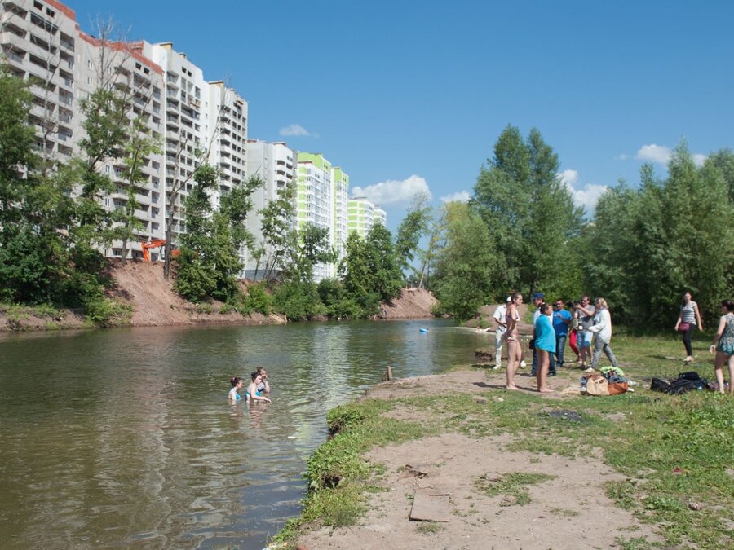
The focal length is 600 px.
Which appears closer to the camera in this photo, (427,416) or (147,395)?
(427,416)

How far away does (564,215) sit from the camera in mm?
51848

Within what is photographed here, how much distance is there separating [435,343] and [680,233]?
14678 millimetres

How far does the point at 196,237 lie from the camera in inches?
2697

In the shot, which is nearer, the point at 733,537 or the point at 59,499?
the point at 733,537

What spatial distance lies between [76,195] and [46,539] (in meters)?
67.8

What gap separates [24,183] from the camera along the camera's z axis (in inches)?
1877

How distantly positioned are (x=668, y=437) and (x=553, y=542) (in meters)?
4.45

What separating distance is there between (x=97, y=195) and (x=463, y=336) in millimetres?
38605

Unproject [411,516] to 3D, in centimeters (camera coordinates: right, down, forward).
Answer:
(48, 264, 663)

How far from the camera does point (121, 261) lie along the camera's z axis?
2539 inches

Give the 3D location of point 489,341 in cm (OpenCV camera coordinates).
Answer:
(777, 423, 3918)

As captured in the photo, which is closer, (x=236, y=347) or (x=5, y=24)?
(x=236, y=347)

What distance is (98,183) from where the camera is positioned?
55.1 m

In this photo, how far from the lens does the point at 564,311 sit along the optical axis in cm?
1941

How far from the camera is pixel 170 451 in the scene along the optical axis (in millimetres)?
10970

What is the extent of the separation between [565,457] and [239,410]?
874 cm

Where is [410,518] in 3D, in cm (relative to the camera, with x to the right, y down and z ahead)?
(47, 266, 662)

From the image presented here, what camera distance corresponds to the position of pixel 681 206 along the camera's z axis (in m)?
32.1

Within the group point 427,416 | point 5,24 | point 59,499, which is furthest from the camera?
point 5,24

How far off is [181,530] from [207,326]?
177 feet

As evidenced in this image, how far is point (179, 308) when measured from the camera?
6280cm

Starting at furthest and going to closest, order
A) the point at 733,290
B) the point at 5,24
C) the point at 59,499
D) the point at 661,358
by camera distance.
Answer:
the point at 5,24 > the point at 733,290 > the point at 661,358 > the point at 59,499
